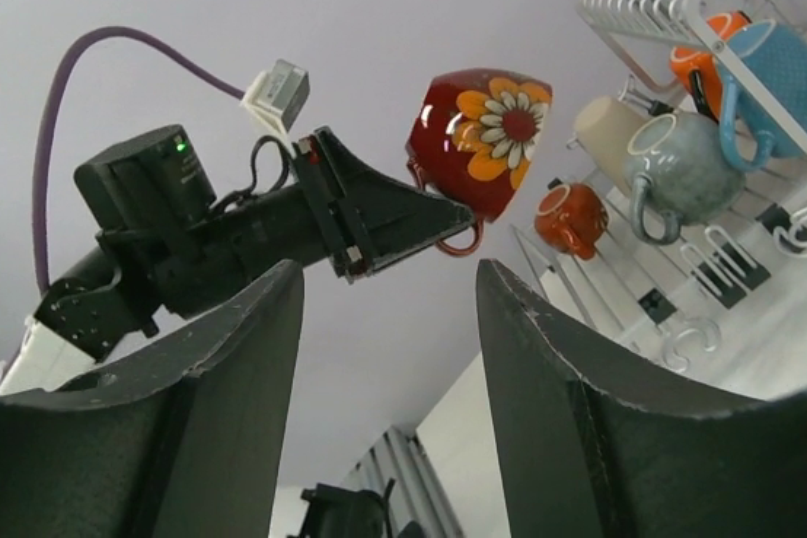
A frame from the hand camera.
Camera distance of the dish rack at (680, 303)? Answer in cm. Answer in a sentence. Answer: That's 45.3cm.
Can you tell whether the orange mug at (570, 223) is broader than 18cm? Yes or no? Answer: no
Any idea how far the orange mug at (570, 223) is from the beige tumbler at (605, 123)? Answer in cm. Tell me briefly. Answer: About 11.6cm, straight-line.
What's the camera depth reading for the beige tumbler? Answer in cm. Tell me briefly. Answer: Close to 61.1cm.
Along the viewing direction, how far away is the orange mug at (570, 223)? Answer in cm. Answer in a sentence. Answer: Its depth is about 63.6cm.
